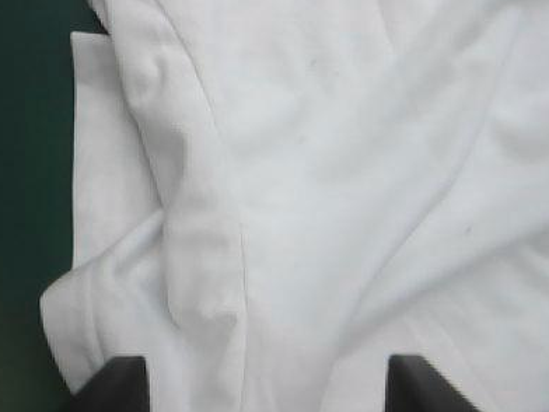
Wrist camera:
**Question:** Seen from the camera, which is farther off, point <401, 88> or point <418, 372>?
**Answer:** point <401, 88>

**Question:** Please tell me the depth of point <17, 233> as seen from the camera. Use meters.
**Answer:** 0.290

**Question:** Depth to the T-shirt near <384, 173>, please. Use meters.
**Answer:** 0.302

